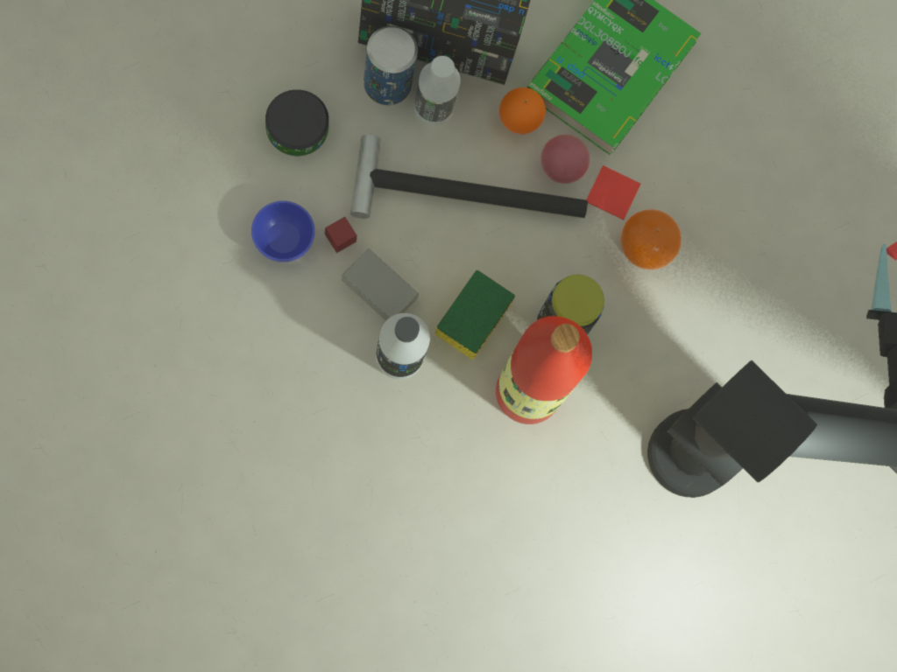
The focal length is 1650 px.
What depth does the camera see the block seen at (341, 234) at (meters)? Looks like 2.18 m.
What depth does the camera see the can seen at (297, 122) at (meters)? Looks like 2.20 m.
What depth does the camera see the surface at (541, 236) at (meters)? Looks like 2.23 m.
What depth does the camera see the jar seen at (575, 301) at (meters)? Looks like 2.08 m.
